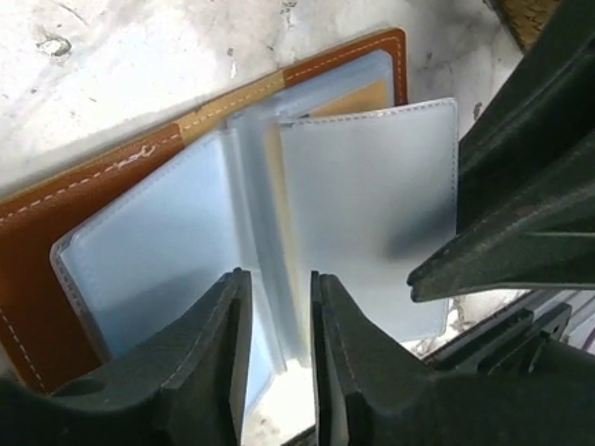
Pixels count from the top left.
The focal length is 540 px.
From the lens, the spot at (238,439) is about 13 centimetres away.
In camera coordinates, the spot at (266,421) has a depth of 21 centimetres.
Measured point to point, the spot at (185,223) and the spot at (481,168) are 9 centimetres apart.
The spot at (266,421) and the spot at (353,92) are 13 centimetres apart.
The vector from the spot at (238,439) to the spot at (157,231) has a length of 5 centimetres.
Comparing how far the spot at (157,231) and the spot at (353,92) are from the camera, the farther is the spot at (353,92).
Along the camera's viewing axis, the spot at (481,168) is 17 centimetres out.
